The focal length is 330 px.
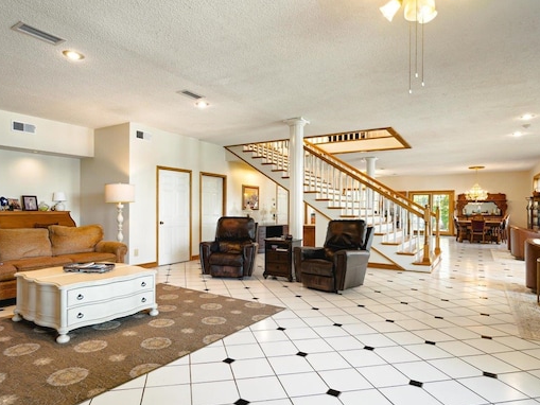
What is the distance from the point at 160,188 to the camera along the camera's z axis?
21.7 ft

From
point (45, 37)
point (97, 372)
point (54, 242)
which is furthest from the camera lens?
point (54, 242)

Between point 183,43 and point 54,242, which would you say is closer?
point 183,43

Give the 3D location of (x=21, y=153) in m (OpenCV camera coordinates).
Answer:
(-4.53, -0.90, 5.84)

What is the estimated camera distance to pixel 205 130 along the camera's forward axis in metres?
6.53

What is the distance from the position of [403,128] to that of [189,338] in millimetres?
5306

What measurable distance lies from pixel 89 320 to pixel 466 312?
4.11 metres

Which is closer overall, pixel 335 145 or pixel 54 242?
pixel 54 242

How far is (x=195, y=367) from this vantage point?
245 cm

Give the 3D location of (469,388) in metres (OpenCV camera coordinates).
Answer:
(1.35, 1.26, 2.26)

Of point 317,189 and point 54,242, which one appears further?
point 317,189

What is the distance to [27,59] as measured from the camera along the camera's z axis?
11.2 feet

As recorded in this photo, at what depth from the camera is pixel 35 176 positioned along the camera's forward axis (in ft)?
19.8

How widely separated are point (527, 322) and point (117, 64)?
5190mm

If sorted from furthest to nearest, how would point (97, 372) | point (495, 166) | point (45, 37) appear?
point (495, 166)
point (45, 37)
point (97, 372)

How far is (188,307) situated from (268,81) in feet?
9.46

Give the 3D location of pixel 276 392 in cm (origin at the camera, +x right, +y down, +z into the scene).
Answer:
(4, 126, 215)

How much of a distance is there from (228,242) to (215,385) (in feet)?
12.2

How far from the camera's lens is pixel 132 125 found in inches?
235

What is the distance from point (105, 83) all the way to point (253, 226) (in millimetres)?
3199

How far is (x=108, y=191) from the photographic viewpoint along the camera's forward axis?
5519mm

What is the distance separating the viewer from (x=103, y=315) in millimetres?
3100

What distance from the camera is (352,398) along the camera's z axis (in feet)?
6.92
